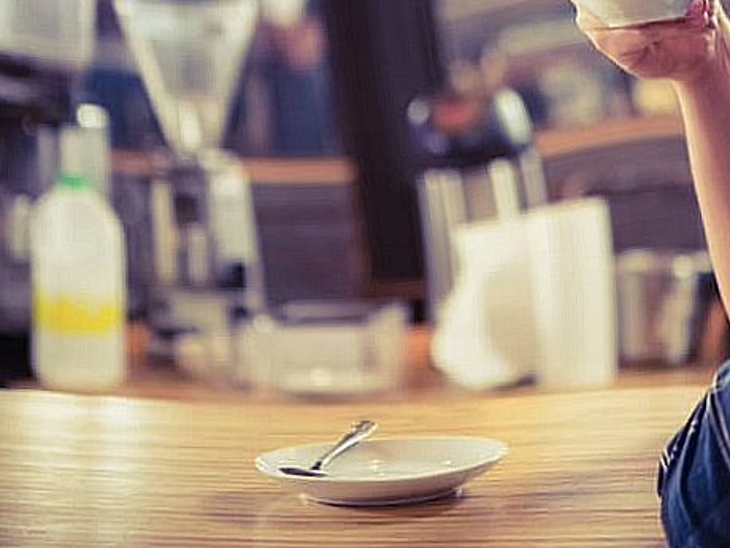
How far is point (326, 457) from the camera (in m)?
1.025
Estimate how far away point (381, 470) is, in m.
1.017
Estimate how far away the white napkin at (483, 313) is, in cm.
214.5
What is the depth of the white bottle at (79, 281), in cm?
212.1
